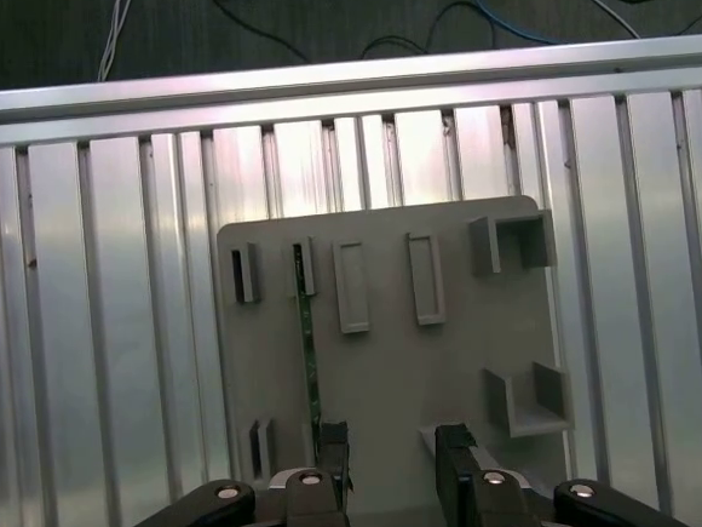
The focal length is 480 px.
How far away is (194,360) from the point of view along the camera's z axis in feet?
1.016

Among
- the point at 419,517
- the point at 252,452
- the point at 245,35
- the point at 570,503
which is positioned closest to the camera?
the point at 570,503

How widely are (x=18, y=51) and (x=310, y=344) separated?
130.1 cm

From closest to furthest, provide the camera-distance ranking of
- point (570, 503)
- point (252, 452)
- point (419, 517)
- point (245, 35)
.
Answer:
point (570, 503) → point (252, 452) → point (419, 517) → point (245, 35)

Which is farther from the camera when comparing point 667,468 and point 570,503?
point 667,468

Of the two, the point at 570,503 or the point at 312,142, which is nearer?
the point at 570,503

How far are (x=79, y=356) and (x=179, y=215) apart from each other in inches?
4.35

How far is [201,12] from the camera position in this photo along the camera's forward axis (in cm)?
116.7

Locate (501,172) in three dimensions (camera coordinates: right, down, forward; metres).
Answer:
(0.100, -0.060, 0.315)

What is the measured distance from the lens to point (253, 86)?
31.3 cm

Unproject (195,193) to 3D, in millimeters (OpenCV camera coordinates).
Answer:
(-101, -46, 314)

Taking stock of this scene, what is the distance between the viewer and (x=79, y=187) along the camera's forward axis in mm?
312

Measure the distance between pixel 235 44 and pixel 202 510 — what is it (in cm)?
124.2

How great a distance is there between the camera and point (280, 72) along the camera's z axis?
12.36 inches

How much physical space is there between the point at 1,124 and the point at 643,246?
17.03 inches

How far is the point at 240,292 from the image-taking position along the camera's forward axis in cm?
28.7

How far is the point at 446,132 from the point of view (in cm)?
32.1

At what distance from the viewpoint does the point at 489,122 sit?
0.316 m

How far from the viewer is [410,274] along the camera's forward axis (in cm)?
30.3

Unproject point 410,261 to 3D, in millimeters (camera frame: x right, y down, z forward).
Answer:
(37, -2, 298)

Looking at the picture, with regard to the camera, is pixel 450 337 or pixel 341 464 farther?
pixel 450 337

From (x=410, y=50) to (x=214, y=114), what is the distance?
0.985 meters

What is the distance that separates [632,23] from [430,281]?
127.8 cm
